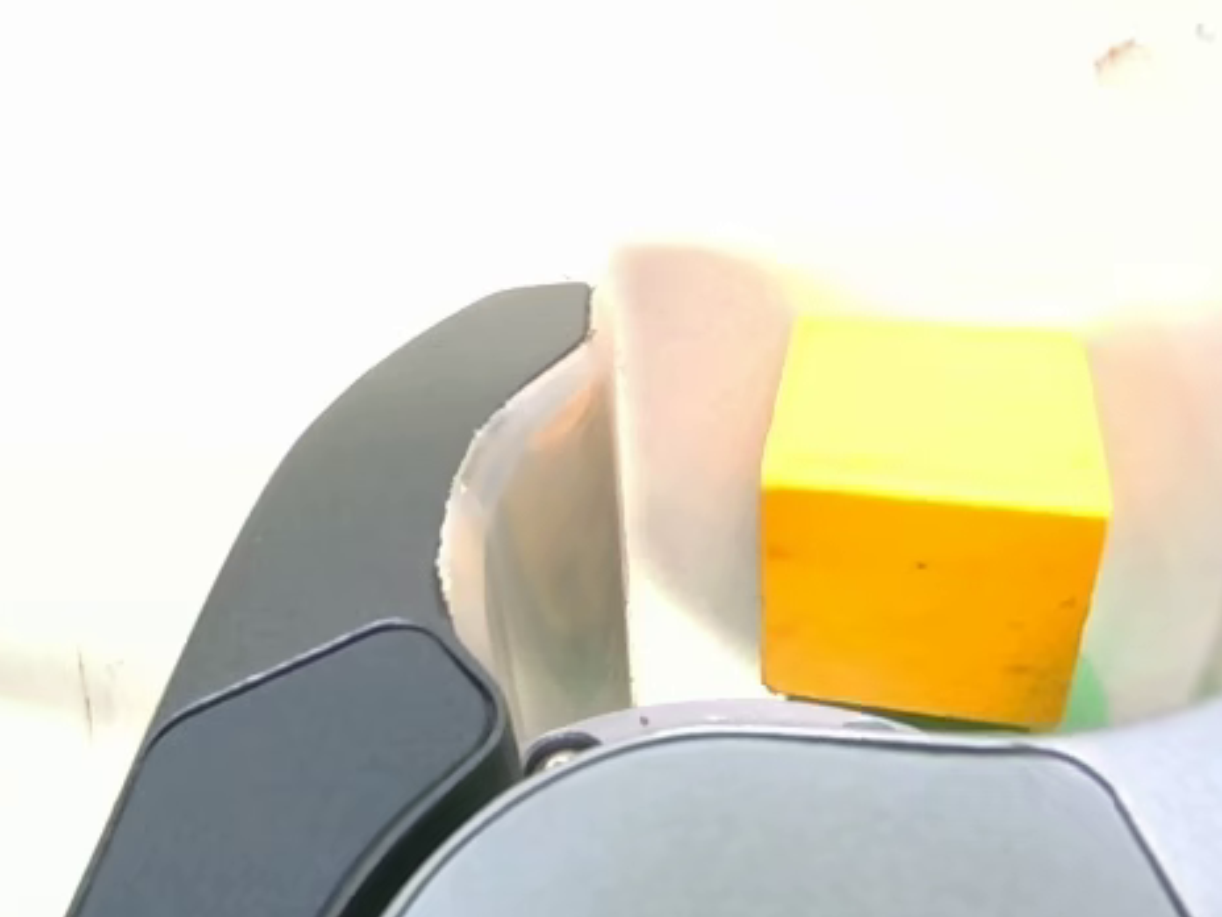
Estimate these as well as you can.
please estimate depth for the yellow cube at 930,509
about 4.8 inches
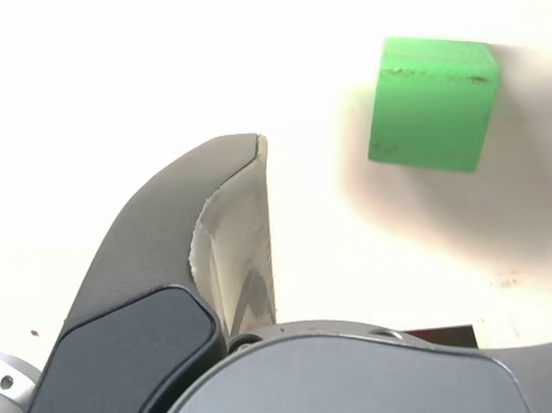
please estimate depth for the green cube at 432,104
about 6.4 inches
